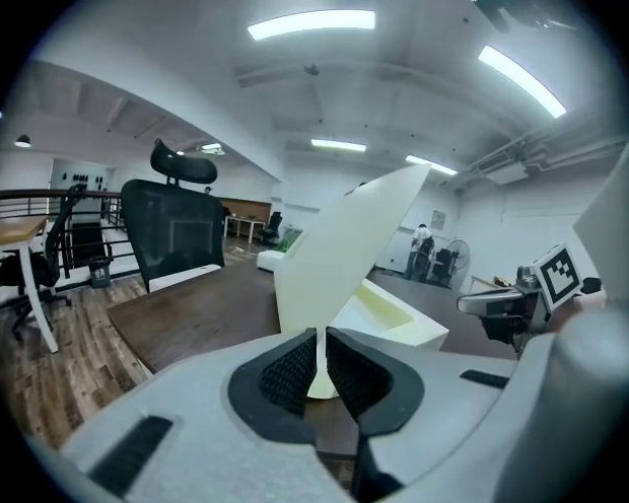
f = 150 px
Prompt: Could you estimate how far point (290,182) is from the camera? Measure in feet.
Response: 15.3

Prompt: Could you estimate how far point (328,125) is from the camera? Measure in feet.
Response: 10.0

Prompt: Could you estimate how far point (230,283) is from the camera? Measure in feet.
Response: 1.2

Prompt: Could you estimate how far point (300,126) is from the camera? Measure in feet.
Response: 10.6

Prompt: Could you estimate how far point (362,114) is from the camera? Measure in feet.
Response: 8.0

